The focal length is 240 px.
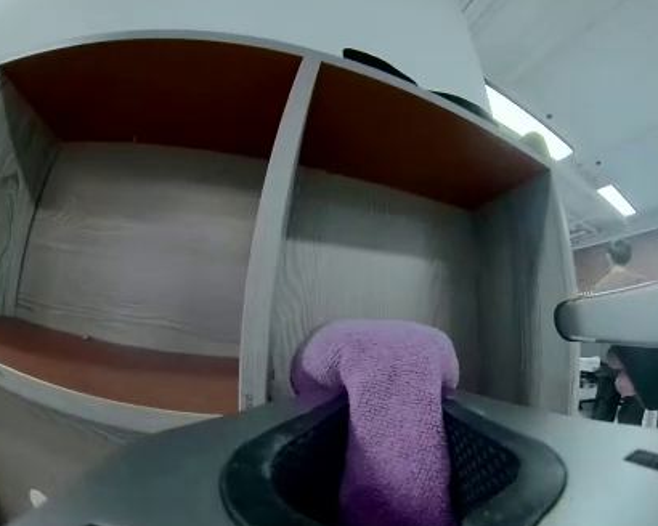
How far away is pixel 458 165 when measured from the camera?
0.710ft

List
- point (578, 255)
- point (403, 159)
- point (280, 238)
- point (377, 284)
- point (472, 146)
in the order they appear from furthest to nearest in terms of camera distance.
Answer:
point (578, 255)
point (377, 284)
point (403, 159)
point (472, 146)
point (280, 238)

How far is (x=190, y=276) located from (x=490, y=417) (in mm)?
249

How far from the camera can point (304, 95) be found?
128 mm

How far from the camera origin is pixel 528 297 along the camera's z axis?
196 millimetres

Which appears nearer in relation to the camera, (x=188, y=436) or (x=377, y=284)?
(x=188, y=436)

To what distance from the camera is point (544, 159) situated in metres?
0.176

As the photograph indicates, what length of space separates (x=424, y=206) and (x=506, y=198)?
0.348 ft

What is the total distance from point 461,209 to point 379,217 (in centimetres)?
13.2

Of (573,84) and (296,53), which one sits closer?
(296,53)

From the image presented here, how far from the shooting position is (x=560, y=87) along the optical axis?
1113 mm

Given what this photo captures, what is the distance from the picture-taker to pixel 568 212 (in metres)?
2.606

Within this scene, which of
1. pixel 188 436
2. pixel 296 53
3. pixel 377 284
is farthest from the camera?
pixel 377 284

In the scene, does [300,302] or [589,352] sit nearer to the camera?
[300,302]

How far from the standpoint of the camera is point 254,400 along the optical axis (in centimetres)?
9.4

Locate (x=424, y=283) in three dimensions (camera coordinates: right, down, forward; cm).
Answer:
(11.1, 2.4, 26.8)

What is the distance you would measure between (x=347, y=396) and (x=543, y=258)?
0.781ft

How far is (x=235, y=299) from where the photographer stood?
0.229m

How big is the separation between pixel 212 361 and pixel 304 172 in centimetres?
20.7

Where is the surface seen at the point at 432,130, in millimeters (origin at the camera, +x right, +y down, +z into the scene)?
(84, -116, 179)

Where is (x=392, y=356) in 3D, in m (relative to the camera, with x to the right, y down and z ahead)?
(0.022, 0.034, 0.080)

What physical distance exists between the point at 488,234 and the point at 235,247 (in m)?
0.299

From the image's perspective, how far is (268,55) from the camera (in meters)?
0.136
